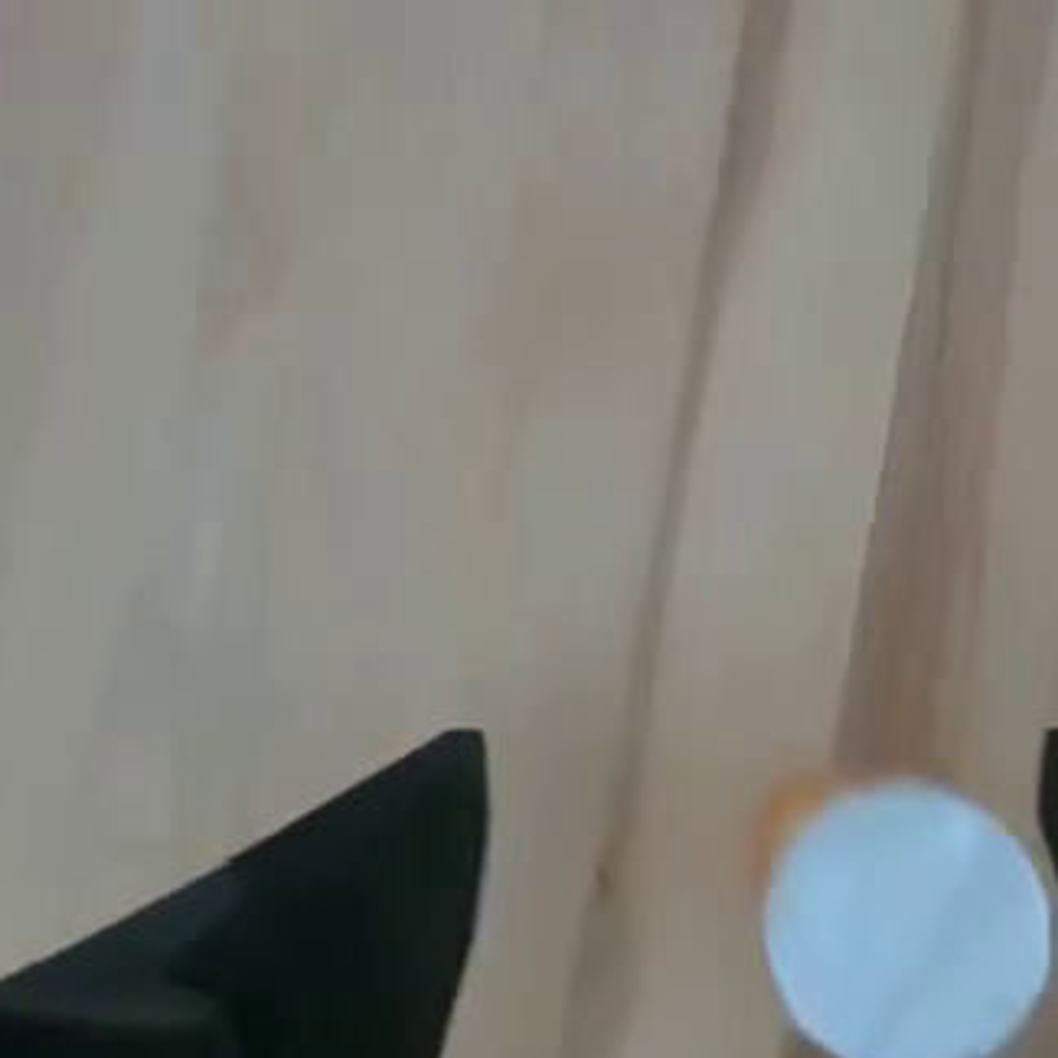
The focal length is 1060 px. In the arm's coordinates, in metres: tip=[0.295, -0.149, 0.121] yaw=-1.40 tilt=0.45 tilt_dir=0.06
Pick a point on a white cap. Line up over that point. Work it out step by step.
White cap: at (909, 909)
Spot straight below the gripper: (692, 737)
Offset right in the image ≈ 0.031 m
Offset up in the image ≈ -0.026 m
Image right, in the arm's axes = (cos(yaw), sin(yaw)) = (cos(-1.40), sin(-1.40)) = (0.170, -0.985)
Image up, in the arm's axes = (-sin(yaw), cos(yaw)) = (0.985, 0.170)
Move = offset right × image right + offset up × image up = 0.031 × (0.170, -0.985) + (-0.026) × (0.985, 0.170) = (-0.020, -0.035) m
Target = tip + move = (0.295, -0.149) + (-0.020, -0.035) = (0.275, -0.184) m
Distance to move = √((-0.020)² + (-0.035)²) = 0.040 m
Lined up already (within 0.02 m)? 0.040 ≥ 0.02, so no
